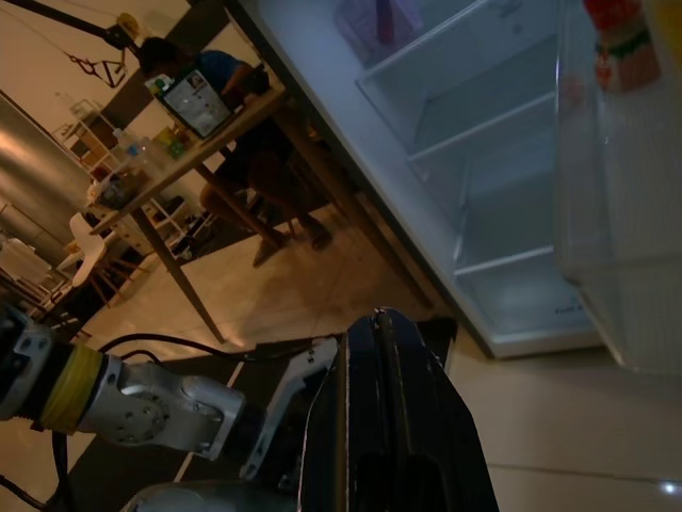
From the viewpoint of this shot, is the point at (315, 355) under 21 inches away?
Yes
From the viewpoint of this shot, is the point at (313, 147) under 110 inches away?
Yes
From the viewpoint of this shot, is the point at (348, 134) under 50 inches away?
Yes
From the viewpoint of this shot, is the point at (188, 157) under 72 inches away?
Yes
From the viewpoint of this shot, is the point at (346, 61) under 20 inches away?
No
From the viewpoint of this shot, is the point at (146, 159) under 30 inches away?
No
